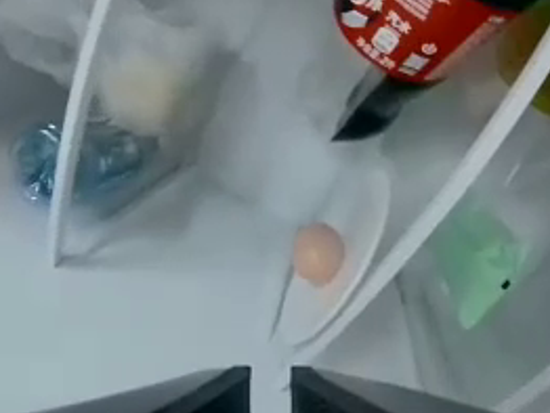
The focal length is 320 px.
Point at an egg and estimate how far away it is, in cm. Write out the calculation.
Position in the image: (318, 248)
Edge pixels: (320, 223), (320, 286)
Span in pixels = 286 − 223 = 63 px
Real span ≈ 4.6 cm
Depth = focal length × real span ÷ span in pixels = 320 × 4.6 ÷ 63 = 23.4 cm
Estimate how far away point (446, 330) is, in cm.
40.1
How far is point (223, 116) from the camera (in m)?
0.42
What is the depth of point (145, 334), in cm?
21.6
